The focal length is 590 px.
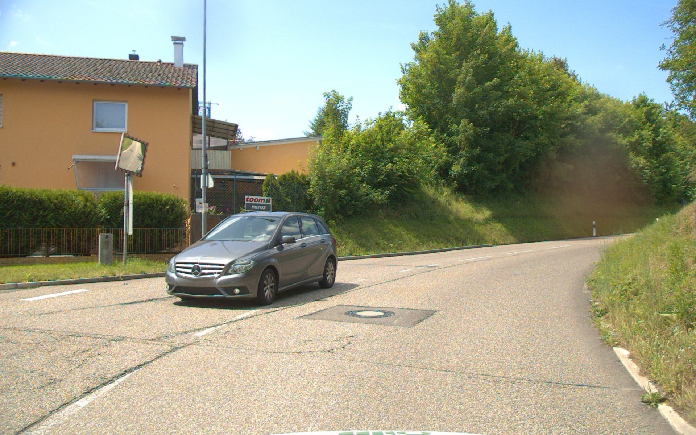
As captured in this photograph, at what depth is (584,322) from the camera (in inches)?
322

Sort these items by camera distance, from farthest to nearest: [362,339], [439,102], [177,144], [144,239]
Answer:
1. [439,102]
2. [177,144]
3. [144,239]
4. [362,339]

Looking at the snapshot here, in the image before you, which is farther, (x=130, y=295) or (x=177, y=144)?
(x=177, y=144)

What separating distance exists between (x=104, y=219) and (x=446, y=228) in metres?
18.1

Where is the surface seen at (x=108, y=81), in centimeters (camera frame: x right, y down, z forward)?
(-997, -515, 2377)

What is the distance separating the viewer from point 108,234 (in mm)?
17494

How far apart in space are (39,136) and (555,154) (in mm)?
38877

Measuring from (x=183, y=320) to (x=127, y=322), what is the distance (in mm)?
745

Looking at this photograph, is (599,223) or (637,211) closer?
(599,223)

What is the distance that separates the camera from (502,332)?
7.52 metres

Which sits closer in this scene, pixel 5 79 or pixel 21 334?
pixel 21 334

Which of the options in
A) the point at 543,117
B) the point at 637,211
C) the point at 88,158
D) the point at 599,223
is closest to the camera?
the point at 88,158

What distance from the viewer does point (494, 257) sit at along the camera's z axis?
20.2 metres

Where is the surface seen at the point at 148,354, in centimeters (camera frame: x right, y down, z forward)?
(-216, 140, 614)

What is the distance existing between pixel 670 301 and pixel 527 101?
115ft

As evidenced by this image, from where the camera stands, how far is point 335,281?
12713 mm

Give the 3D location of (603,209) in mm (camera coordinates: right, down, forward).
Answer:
(21044, -385, 49308)

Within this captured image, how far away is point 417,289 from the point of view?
39.6 ft

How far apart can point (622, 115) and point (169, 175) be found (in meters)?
46.7

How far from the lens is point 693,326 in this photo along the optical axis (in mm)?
5266

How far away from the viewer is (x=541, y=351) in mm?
6476

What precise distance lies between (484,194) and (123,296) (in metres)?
31.2

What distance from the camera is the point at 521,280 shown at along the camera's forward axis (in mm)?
13519
